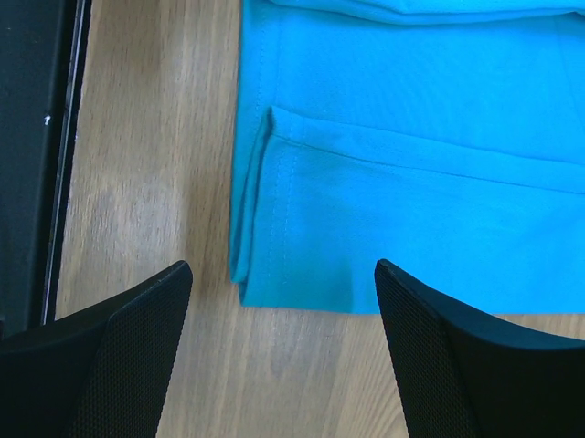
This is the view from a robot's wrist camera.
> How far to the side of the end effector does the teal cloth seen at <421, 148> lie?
right: 2.7 inches
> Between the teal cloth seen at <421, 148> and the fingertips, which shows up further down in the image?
the fingertips
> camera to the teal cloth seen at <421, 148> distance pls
7.0 inches
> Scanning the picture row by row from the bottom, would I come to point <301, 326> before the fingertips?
yes
